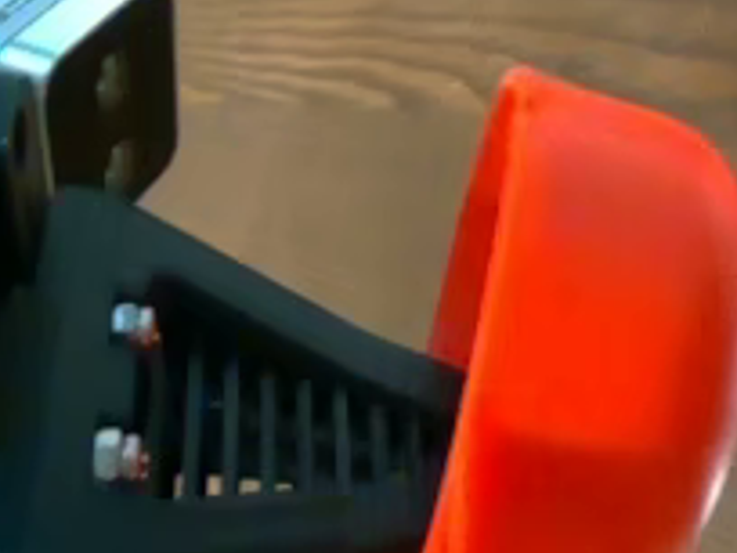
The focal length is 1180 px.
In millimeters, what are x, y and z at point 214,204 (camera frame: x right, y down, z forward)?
(-76, -35, 581)

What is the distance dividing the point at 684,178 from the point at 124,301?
0.224 feet

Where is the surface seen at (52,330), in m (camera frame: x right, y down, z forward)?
(-0.037, 0.006, 0.136)

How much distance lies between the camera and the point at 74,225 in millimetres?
150

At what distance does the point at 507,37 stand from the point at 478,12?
0.025 m

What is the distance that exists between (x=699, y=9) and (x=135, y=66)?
8.36 inches

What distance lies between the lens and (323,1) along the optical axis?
0.552 meters

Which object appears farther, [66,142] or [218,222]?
[218,222]

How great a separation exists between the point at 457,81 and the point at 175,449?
32.1 centimetres

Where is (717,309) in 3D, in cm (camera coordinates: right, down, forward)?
(3.7, 0.4, 12.7)

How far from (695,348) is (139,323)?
0.215 feet

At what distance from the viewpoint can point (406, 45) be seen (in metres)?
0.481

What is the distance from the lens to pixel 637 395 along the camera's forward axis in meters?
0.123

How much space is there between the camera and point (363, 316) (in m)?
0.450

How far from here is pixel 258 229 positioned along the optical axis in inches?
21.19

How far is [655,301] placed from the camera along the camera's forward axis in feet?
0.408

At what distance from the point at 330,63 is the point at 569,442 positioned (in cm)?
42.3

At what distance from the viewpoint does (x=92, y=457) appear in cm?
12.7

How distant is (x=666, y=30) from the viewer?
1.193 feet
